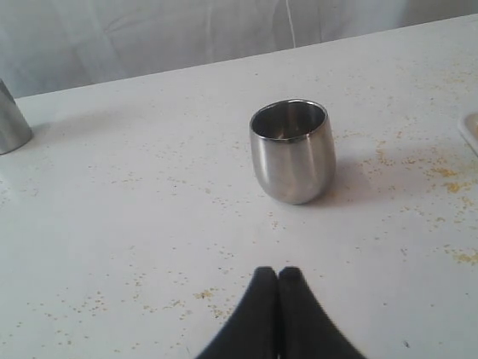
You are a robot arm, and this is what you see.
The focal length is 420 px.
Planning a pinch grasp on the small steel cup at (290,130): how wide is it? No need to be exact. about 69 mm
